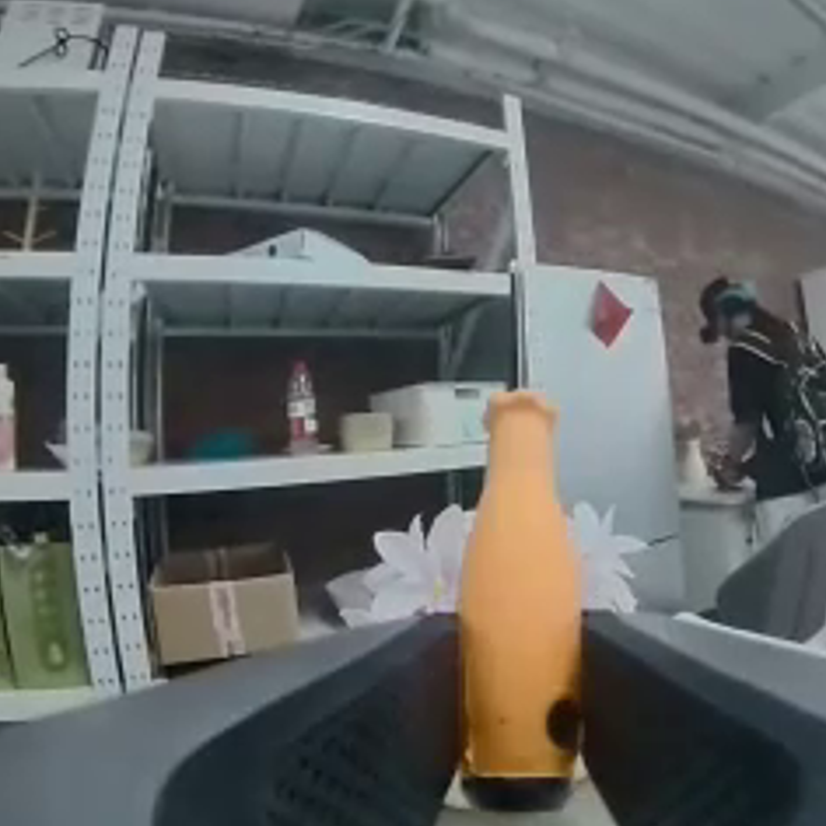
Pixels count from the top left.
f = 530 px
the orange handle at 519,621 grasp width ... 24 mm
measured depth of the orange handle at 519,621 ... 99 mm
